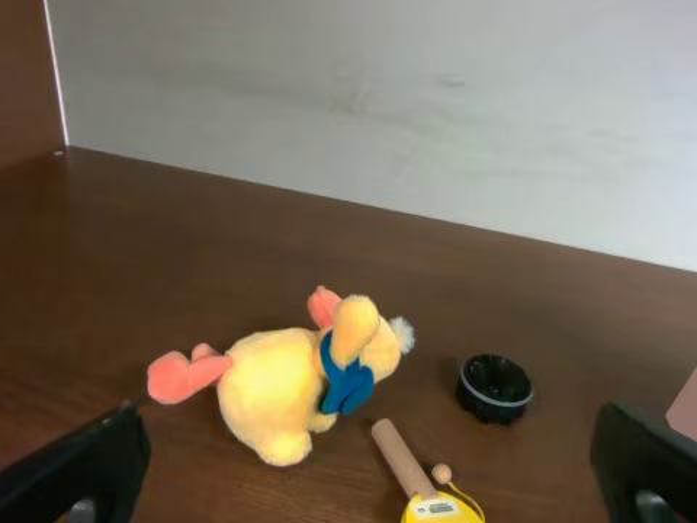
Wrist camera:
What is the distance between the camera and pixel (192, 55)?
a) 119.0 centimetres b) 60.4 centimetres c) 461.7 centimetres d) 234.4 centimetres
b)
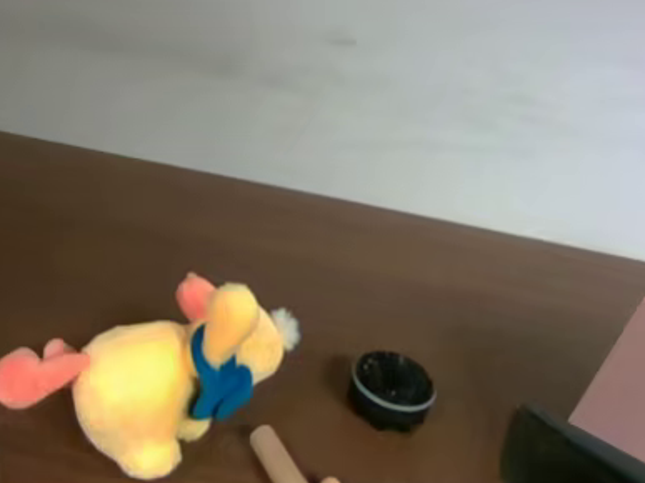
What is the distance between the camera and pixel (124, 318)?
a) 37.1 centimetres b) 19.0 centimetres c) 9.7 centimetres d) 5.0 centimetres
a)
